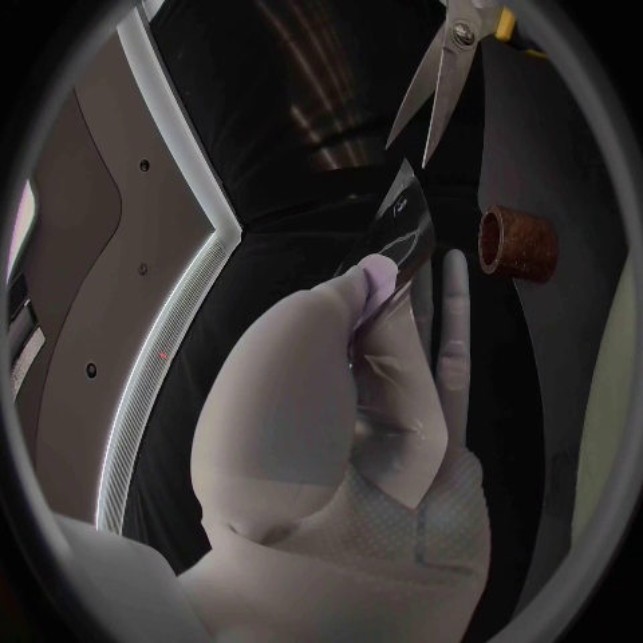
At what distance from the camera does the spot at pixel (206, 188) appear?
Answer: 91.2 cm
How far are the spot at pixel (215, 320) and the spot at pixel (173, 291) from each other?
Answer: 38.4 cm
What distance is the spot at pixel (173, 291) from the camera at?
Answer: 95.2 cm
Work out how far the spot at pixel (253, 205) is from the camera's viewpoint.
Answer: 108.9 cm
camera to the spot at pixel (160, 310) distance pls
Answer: 89.2 cm
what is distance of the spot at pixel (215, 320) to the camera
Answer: 95.4 cm
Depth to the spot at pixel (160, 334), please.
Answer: 88.4 cm
